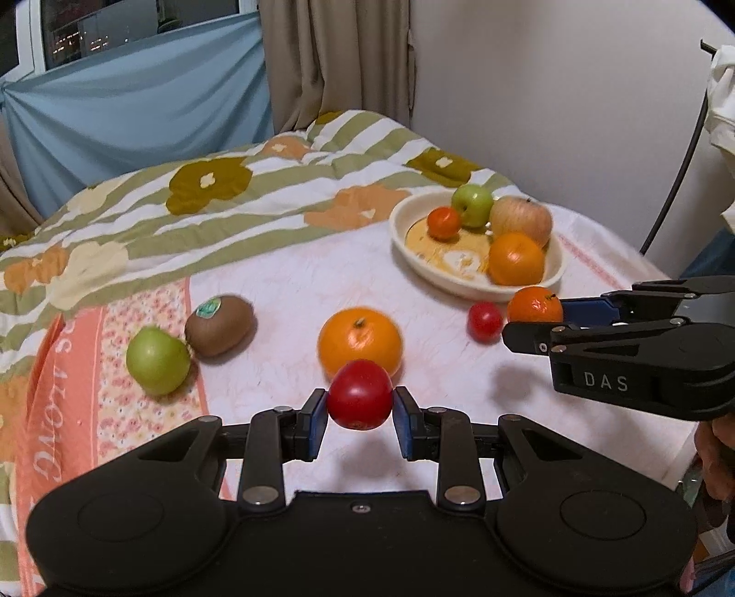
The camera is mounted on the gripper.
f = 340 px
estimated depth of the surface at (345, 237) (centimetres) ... 39
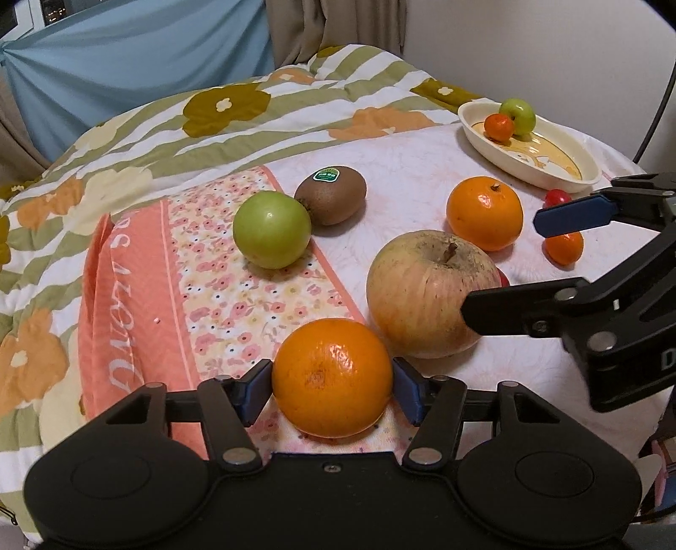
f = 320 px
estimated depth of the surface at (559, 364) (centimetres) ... 17
